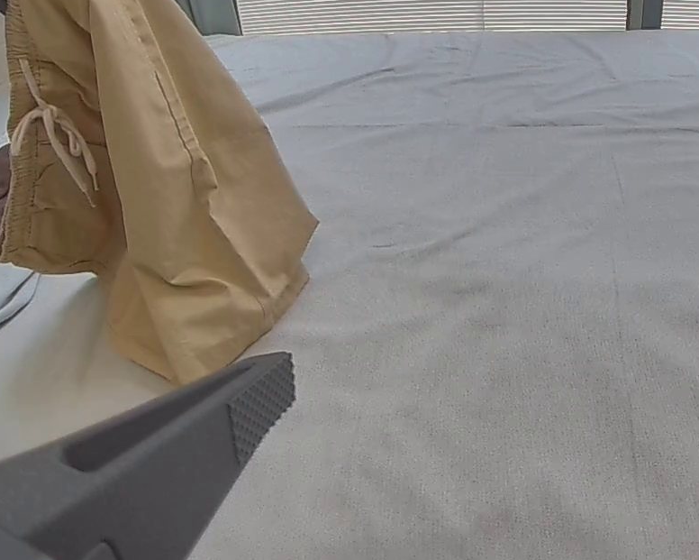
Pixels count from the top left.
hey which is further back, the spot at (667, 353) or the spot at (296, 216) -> The spot at (296, 216) lies farther out.
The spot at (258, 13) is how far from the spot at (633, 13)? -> 128.3 cm
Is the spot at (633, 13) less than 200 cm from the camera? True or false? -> true
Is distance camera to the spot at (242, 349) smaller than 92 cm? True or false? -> true
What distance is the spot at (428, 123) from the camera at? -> Maybe 74.6 cm.
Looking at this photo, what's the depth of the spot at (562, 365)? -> Around 36.4 cm.
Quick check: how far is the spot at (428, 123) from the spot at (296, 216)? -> 36.0 cm or so.
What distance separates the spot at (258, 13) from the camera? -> I'd estimate 150.2 cm.
